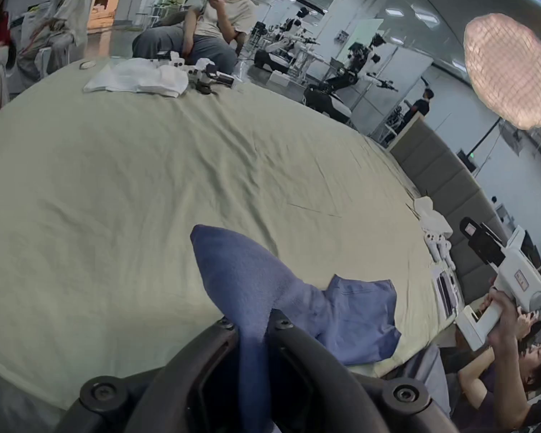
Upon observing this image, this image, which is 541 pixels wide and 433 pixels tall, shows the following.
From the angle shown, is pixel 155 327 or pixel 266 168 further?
pixel 266 168

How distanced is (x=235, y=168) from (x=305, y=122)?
21.40 inches

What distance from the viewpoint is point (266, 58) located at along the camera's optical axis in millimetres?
3091

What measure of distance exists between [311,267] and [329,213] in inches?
6.67

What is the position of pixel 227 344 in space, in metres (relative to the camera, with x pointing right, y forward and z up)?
(-0.018, 0.075, -0.055)

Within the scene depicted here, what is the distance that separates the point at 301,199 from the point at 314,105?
2.53m

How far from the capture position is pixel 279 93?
104.33 inches

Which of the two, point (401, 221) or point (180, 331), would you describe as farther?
point (401, 221)

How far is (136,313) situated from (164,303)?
0.04 m

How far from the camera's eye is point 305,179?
0.52 metres

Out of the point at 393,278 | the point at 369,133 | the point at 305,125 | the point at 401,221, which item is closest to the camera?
the point at 393,278

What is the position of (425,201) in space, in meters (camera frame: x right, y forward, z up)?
(0.800, 0.857, 0.082)

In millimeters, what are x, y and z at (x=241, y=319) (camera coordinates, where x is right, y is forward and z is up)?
(-14, 93, -52)

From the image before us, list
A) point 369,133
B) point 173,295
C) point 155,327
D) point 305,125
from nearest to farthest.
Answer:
point 155,327 < point 173,295 < point 305,125 < point 369,133

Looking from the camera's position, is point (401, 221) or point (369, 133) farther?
point (369, 133)

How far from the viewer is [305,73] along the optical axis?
135.85 inches

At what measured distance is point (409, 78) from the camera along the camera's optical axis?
2.02m

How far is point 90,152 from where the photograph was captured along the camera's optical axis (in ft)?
0.91

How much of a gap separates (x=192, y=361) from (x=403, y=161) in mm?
1521

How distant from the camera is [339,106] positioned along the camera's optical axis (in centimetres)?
245.6

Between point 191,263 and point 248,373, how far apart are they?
8.43 inches

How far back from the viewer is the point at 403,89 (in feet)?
6.97

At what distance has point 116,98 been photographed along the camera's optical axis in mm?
398
